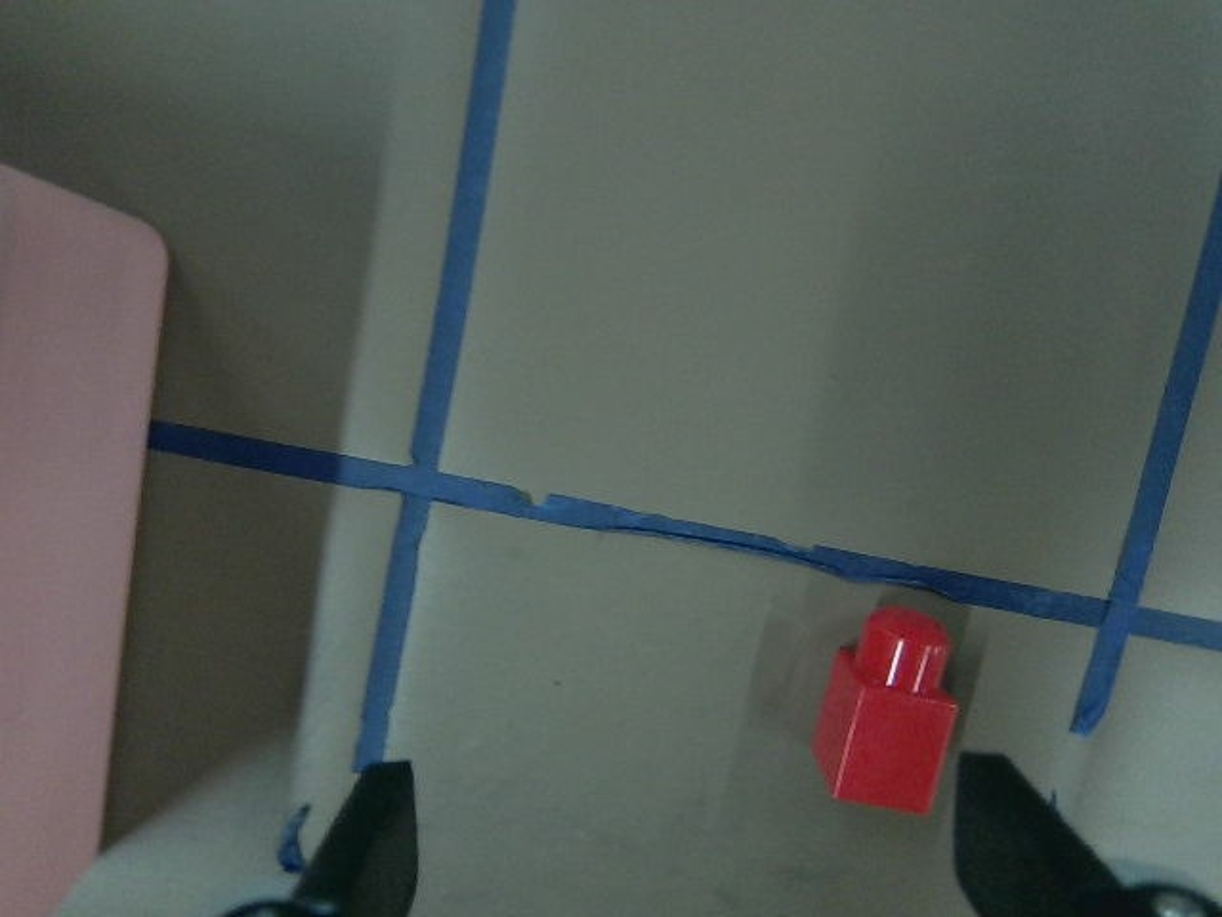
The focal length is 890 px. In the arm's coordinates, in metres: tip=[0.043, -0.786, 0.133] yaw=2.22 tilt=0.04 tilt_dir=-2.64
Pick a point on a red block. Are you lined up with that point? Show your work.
Red block: pixel (888, 713)
Going straight down, the gripper lands at: (649, 601)
Gap right in the image ≈ 0.070 m
Gap up in the image ≈ -0.028 m
Image right, in the arm's axes = (cos(yaw), sin(yaw)) = (cos(2.22), sin(2.22)) = (-0.605, 0.797)
Image up, in the arm's axes = (-sin(yaw), cos(yaw)) = (-0.797, -0.605)
Move = gap right * image right + gap up * image up = 0.070 * (-0.605, 0.797) + (-0.028) * (-0.797, -0.605) = (-0.020, 0.073) m
Goal = tip + move = (0.043, -0.786) + (-0.020, 0.073) = (0.023, -0.713) m
Length of the move = sqrt((-0.020)^2 + 0.073^2) = 0.076 m
Lined up (within 0.02 m)? 0.076 >= 0.02, so no
